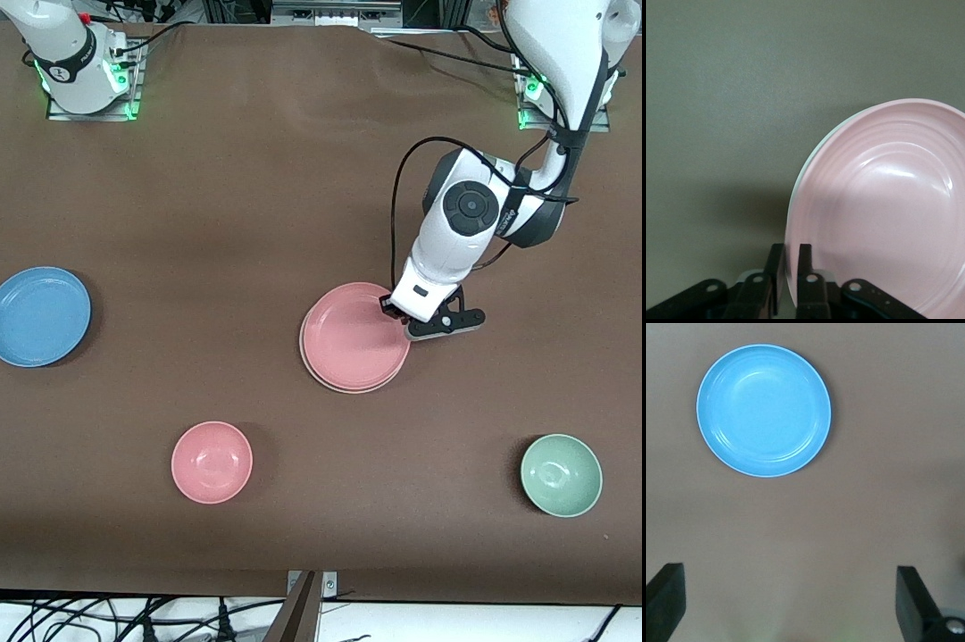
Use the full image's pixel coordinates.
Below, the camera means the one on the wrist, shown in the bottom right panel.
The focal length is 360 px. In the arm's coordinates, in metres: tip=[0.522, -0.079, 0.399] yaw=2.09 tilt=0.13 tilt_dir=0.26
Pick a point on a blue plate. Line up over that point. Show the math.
Blue plate: pixel (764, 409)
Going straight down, the gripper lands at: (816, 420)
Offset right in the image ≈ -0.079 m
Offset up in the image ≈ 0.015 m
Image right, in the arm's axes = (cos(yaw), sin(yaw)) = (cos(2.09), sin(2.09)) = (-0.496, 0.868)
Image up, in the arm's axes = (-sin(yaw), cos(yaw)) = (-0.868, -0.496)
Move = offset right · image right + offset up · image up = -0.079 · (-0.496, 0.868) + 0.015 · (-0.868, -0.496) = (0.026, -0.076) m
Target = tip + move = (0.522, -0.079) + (0.026, -0.076) = (0.548, -0.155) m
Length of the move = √(0.026² + (-0.076)²) = 0.080 m
Lined up to begin with (within 0.02 m)? 0.080 ≥ 0.02, so no
